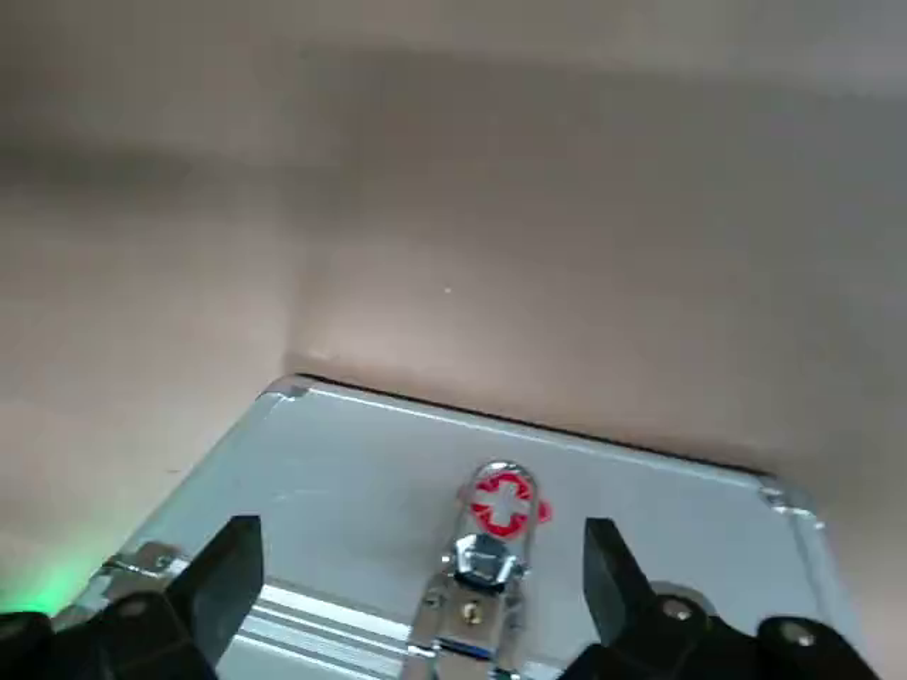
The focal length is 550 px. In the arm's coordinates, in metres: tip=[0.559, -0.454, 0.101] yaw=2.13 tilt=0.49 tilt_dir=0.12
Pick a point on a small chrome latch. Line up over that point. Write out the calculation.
Small chrome latch: at (482, 568)
Where the gripper would land: (492, 342)
Error right in the image ~ 0.015 m
Error up in the image ~ -0.026 m
Image right, in the arm's axes = (cos(yaw), sin(yaw)) = (cos(2.13), sin(2.13)) = (-0.531, 0.848)
Image up, in the arm's axes = (-sin(yaw), cos(yaw)) = (-0.848, -0.531)
Move = error right * image right + error up * image up = 0.015 * (-0.531, 0.848) + (-0.026) * (-0.848, -0.531) = (0.014, 0.027) m
Goal = tip + move = (0.559, -0.454) + (0.014, 0.027) = (0.573, -0.427) m
Length of the move = sqrt(0.014**2 + 0.027**2) = 0.030 m
Lined up before moving (within 0.02 m)? 0.030 >= 0.02, so no
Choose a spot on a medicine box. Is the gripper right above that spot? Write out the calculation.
Medicine box: at (356, 469)
Where the gripper would land: (492, 342)
Error right in the image ~ -0.044 m
Error up in the image ~ -0.033 m
Image right, in the arm's axes = (cos(yaw), sin(yaw)) = (cos(2.13), sin(2.13)) = (-0.531, 0.848)
Image up, in the arm's axes = (-sin(yaw), cos(yaw)) = (-0.848, -0.531)
Move = error right * image right + error up * image up = -0.044 * (-0.531, 0.848) + (-0.033) * (-0.848, -0.531) = (0.051, -0.020) m
Goal = tip + move = (0.559, -0.454) + (0.051, -0.020) = (0.610, -0.474) m
Length of the move = sqrt(0.051**2 + (-0.020)**2) = 0.055 m
Lined up (within 0.02 m)? 0.055 >= 0.02, so no
